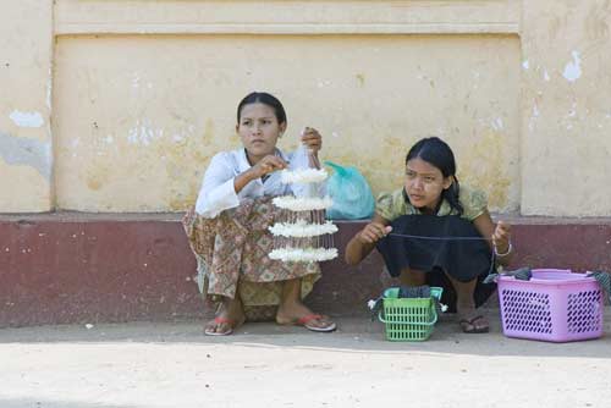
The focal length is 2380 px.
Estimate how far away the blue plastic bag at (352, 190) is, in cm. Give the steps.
Opposite edges: (349, 166), (349, 220)
True size ≈ 26.0 cm
Size in the image = 220 − 166 = 54 px
Distance = focal length × true size / size in the image = 2380 × 26.0 / 54 = 1145.9 cm
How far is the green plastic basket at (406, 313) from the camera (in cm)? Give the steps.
Opposite edges: (377, 311), (441, 311)
True size ≈ 27.2 cm
Size in the image = 441 − 377 = 64 px
Distance = focal length × true size / size in the image = 2380 × 27.2 / 64 = 1011.5 cm
